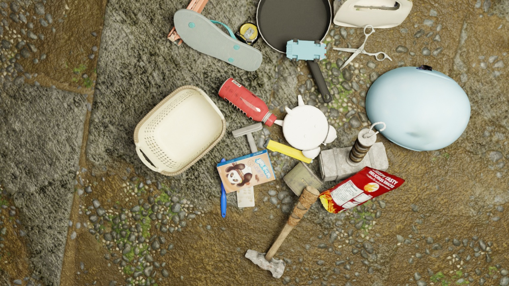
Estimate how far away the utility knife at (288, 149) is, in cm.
106.7
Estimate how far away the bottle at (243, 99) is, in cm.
102.7
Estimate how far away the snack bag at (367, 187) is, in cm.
99.1
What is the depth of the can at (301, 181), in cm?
103.6
